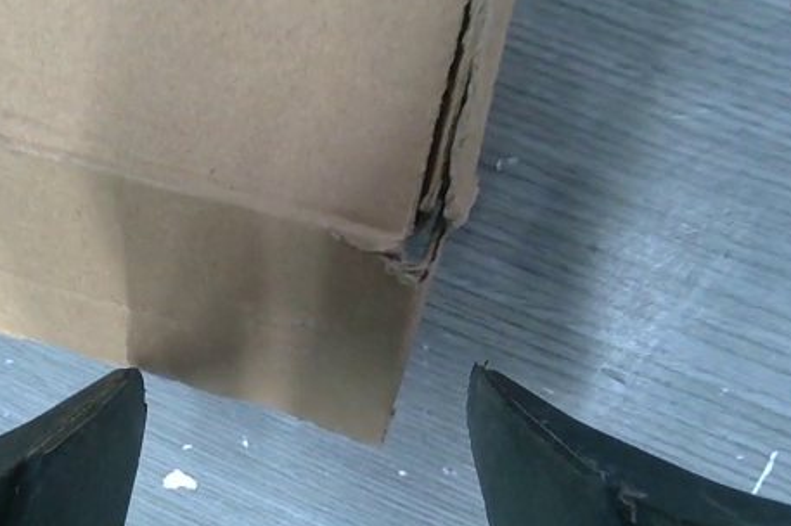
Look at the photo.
From the fingertips, the distance to the cardboard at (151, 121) comes to 3 in.
